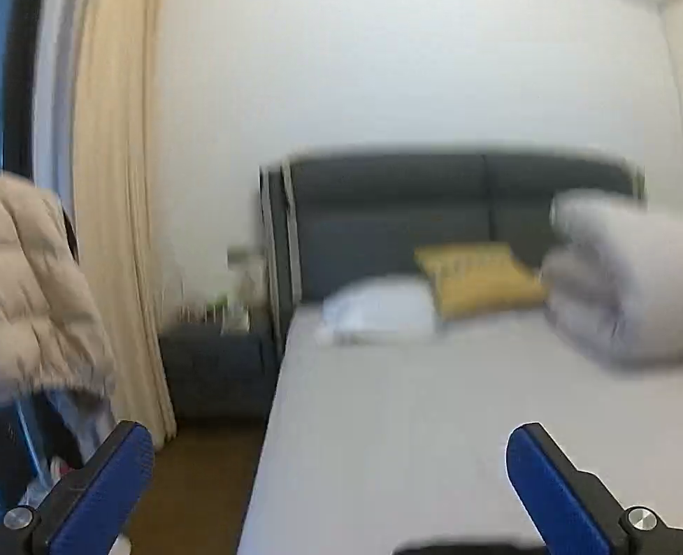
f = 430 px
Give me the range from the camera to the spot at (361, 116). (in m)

1.98

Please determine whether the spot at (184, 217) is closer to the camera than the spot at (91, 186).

No.

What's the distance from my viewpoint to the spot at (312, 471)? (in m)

0.69

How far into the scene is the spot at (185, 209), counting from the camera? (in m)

2.02

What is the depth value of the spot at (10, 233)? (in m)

0.78

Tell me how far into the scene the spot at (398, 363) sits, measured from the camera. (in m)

1.18

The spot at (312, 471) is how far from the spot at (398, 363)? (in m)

0.54

